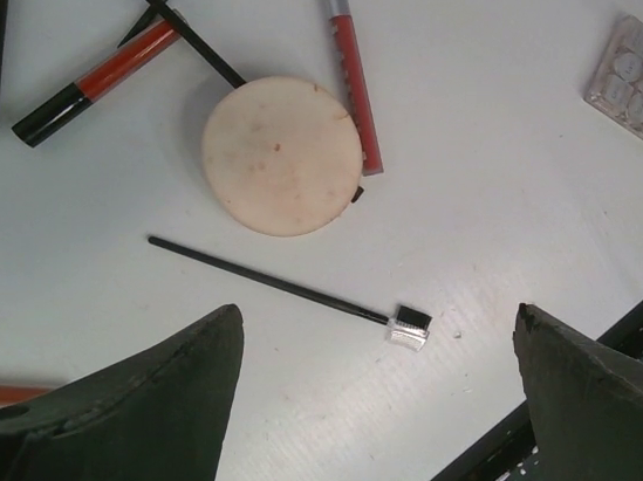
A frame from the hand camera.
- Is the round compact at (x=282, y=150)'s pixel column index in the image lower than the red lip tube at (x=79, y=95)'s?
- No.
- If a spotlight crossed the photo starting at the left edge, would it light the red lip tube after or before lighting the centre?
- Before.
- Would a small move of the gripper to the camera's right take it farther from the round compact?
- Yes.
